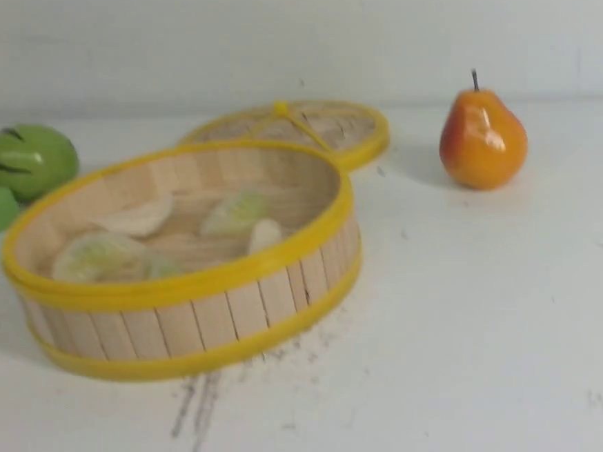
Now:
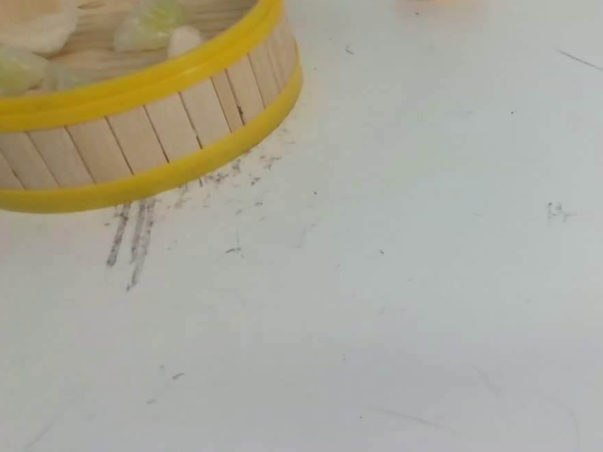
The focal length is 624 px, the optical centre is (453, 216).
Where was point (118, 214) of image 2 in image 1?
[185, 386]
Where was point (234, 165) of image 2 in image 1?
[295, 341]
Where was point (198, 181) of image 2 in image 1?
[261, 357]
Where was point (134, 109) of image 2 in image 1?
[216, 293]
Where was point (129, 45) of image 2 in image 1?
[214, 230]
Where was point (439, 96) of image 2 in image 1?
[485, 282]
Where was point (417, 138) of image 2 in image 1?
[463, 322]
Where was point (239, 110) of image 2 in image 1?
[305, 292]
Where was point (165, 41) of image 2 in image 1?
[246, 230]
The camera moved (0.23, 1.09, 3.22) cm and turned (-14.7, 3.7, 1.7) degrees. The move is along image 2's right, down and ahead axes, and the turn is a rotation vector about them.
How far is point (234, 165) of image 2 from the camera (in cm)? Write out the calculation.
Match in image 1: (295, 341)
Lens distortion: small
With the camera's turn undone = (295, 341) rotated by (14.7, -3.7, -1.7) degrees = (256, 185)
Shift in x = 256 - 234 = 22 px
Pixels from centre = 256 - 453 = -197 px
Depth = (focal length · move right - pixels from centre · move ahead) / shift = (624 · 0.23 - (-197) · 3.22) / 22 = (143.52 - (-634.34)) / 22 = 777.86 / 22 = 35.4 cm
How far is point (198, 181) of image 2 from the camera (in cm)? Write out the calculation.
Match in image 1: (261, 357)
Lens distortion: small
With the camera's turn undone = (261, 357) rotated by (14.7, -3.7, -1.7) degrees = (223, 202)
Shift in x = 223 - 198 = 25 px
Pixels from centre = 223 - 453 = -230 px
Depth = (focal length · move right - pixels from centre · move ahead) / shift = (624 · 0.23 - (-230) · 3.22) / 25 = (143.52 - (-740.6)) / 25 = 884.12 / 25 = 35.4 cm
